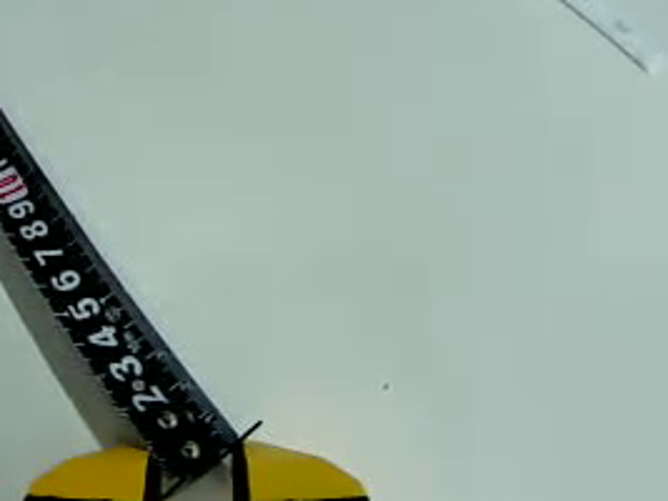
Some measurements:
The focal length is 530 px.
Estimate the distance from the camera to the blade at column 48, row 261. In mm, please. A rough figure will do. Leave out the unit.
132
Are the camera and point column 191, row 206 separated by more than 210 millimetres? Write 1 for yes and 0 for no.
0
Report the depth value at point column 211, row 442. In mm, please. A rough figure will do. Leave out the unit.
116
